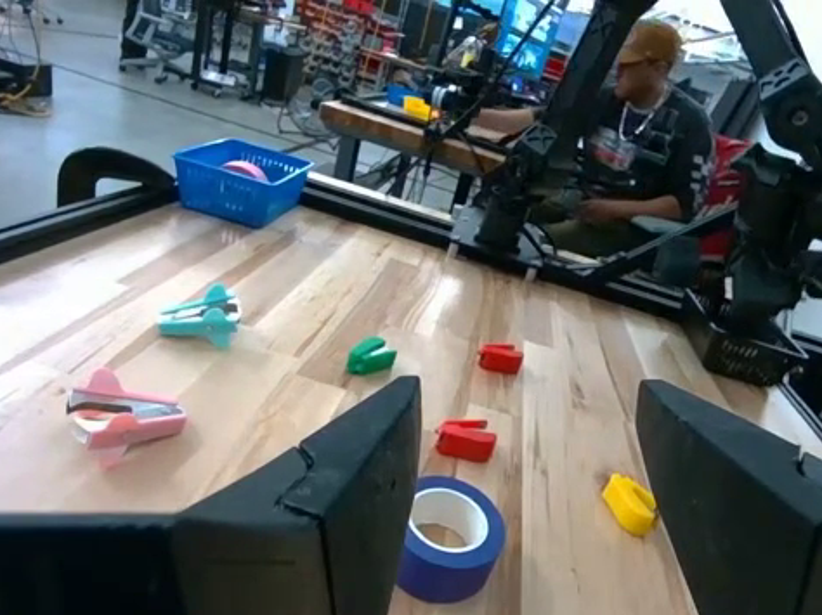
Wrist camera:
**If a detector's box slid from the pink staple remover onto the purple-blue tape roll by mistake, did it slide right or left?**
right

**Which side, right or left, should the arm veer to avoid clipping the pink staple remover?**
right

